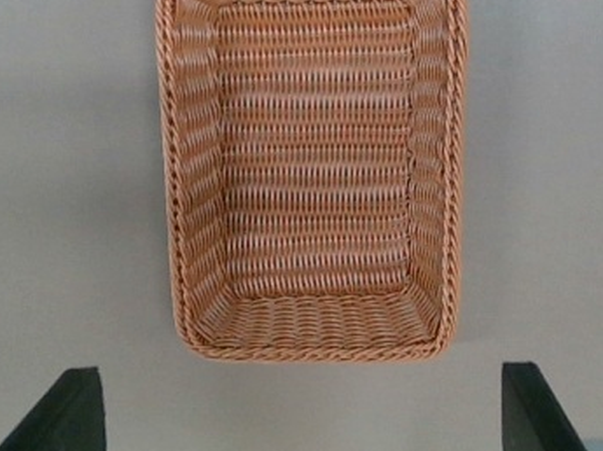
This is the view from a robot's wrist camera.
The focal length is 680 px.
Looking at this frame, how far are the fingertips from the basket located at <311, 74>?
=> ~17.6 in
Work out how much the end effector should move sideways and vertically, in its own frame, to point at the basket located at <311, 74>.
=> left 0.7 in, up 2.3 in
